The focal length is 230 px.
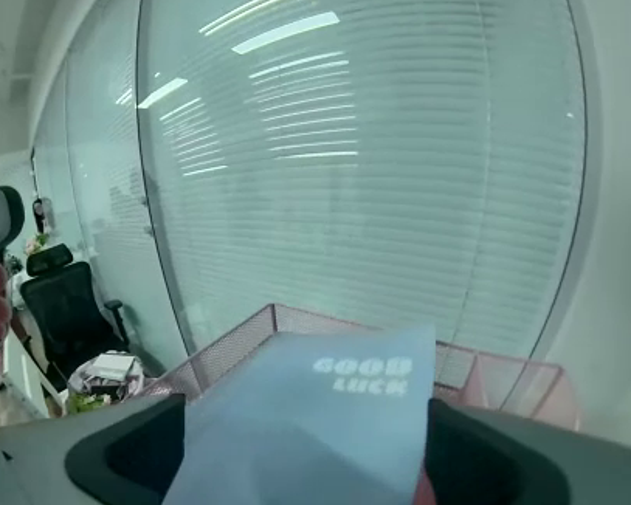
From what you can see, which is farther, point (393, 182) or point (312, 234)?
point (312, 234)

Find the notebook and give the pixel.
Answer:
(299, 488)

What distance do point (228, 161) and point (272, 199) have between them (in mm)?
150

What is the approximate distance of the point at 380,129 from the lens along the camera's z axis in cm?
38.4

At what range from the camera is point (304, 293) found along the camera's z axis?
53.1 cm

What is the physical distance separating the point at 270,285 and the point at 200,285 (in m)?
0.277

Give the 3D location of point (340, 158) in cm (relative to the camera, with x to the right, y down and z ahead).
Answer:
(4.6, -17.3, 42.7)

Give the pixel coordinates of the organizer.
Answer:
(270,321)

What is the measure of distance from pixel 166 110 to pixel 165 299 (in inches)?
25.19

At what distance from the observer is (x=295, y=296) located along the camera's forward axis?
0.543m

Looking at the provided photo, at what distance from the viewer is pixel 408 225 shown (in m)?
0.405

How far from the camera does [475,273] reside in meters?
0.369

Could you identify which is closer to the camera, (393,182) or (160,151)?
(393,182)

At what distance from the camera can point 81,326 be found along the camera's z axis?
3.349 ft

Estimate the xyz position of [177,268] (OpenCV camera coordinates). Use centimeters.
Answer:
(-46.5, 4.5, 71.6)

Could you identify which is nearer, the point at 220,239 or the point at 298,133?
the point at 298,133

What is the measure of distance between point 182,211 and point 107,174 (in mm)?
532

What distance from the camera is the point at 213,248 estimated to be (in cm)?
61.8

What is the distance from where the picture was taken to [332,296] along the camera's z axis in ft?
1.650
